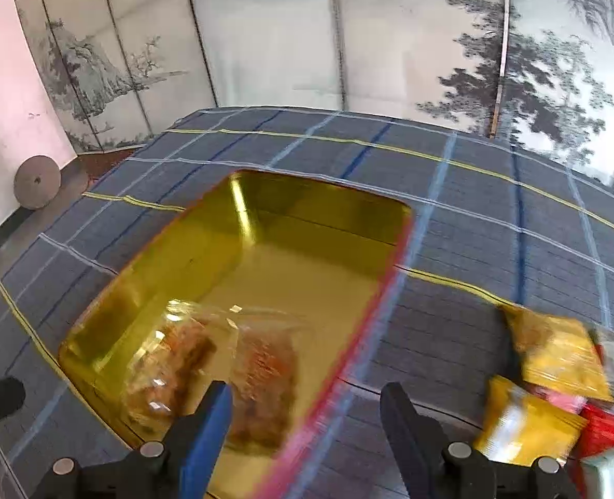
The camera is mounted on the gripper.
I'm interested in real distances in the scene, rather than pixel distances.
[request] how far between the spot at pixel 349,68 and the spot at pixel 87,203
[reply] about 84.6 centimeters
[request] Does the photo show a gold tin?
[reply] yep
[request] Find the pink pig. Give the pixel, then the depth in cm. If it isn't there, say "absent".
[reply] absent
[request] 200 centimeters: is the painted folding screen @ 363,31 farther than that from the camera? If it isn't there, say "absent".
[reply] nope
